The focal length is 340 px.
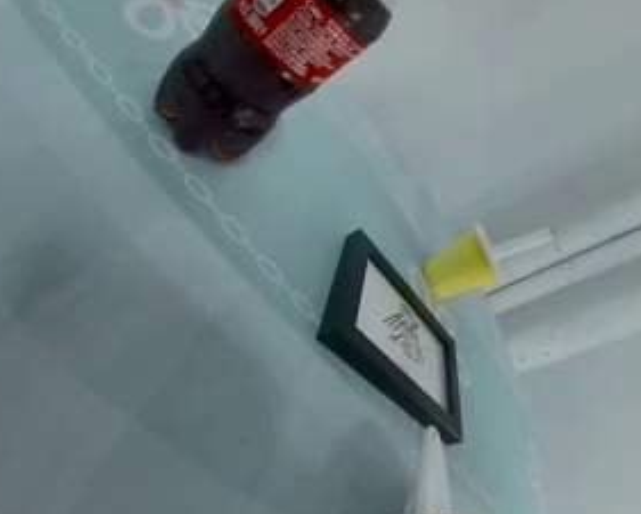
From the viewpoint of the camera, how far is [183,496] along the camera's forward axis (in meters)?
0.10

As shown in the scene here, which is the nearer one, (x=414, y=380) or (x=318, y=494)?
(x=318, y=494)

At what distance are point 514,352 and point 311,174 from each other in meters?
0.53

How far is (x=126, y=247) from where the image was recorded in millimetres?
137

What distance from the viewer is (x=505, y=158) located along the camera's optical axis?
79.7 centimetres

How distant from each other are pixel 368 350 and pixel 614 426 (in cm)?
73.0

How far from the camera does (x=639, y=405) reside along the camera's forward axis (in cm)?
48.7

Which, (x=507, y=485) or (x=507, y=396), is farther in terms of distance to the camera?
(x=507, y=396)

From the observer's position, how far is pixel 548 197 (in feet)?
2.87

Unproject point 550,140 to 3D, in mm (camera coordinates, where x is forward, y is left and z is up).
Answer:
(748, -539, 320)

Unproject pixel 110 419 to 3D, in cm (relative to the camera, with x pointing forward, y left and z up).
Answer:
(9.7, 6.8, -4.6)

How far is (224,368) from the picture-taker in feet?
0.46

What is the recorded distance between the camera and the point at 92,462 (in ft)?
0.28

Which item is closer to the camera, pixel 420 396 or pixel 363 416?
pixel 363 416

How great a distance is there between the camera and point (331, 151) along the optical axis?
34.9cm

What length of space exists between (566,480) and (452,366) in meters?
0.61

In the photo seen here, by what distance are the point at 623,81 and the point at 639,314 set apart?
1.821 ft
